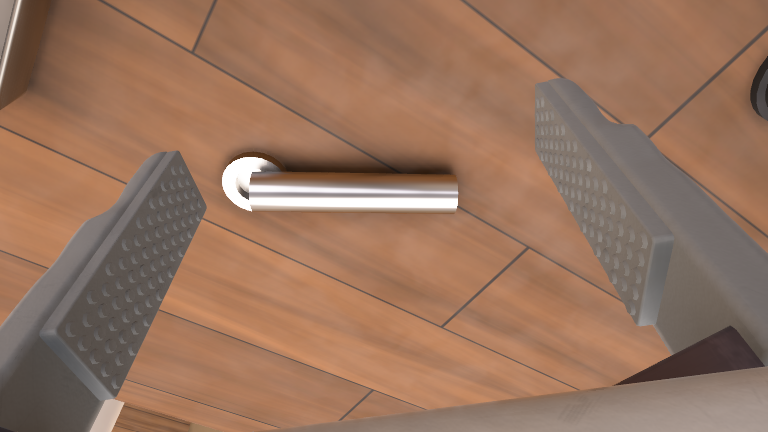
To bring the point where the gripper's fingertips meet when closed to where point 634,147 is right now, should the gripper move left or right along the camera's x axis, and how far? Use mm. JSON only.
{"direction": "right", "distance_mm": 59}

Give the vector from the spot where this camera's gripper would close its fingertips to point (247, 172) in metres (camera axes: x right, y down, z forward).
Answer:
(-0.068, -0.004, 0.122)

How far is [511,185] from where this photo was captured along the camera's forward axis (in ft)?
0.909

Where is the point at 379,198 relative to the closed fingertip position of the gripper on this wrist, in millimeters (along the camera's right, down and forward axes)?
(5, 11, 109)

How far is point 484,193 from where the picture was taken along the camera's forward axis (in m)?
0.280

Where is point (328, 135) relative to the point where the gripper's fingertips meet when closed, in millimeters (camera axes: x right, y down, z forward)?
(-22, -23, 110)

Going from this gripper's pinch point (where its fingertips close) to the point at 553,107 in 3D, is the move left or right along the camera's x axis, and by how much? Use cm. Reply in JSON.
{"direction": "right", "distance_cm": 5.0}

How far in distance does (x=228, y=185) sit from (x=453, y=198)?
0.123m

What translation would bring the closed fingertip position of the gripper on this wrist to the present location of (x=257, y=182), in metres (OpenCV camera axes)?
(-0.058, 0.002, 0.106)

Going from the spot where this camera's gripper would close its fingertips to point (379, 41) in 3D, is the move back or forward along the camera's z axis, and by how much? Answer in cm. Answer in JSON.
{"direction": "forward", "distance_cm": 8.2}

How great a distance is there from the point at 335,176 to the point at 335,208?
17 millimetres

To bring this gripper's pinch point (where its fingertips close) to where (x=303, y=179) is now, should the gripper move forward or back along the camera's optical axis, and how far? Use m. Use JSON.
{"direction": "forward", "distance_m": 0.108}

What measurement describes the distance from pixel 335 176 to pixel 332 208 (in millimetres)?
17

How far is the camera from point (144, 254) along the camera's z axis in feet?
0.384

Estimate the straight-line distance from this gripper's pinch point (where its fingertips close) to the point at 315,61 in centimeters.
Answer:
10.6

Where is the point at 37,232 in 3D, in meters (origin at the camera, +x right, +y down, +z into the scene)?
(-0.208, 0.010, 0.287)

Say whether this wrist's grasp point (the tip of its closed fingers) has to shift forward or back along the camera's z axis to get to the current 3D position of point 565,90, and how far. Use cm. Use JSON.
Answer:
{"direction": "back", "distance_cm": 2.0}

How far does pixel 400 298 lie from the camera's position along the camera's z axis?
329 millimetres

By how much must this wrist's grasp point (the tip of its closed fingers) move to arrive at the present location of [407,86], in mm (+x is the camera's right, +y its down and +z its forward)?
(19, -45, 96)

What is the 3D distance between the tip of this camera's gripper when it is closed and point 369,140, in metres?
0.115
